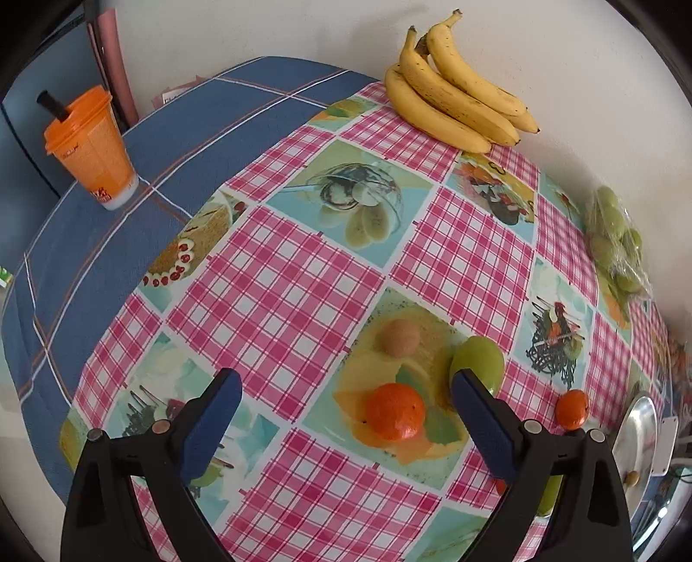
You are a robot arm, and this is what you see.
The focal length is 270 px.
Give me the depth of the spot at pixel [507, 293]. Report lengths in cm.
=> 21 centimeters
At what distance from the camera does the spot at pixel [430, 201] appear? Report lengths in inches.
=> 9 inches
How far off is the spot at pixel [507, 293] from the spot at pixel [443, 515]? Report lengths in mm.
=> 194 millimeters
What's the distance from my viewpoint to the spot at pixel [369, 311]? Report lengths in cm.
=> 19 centimeters
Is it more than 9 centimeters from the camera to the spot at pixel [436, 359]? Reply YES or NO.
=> YES
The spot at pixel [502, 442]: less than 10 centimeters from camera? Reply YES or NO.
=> YES
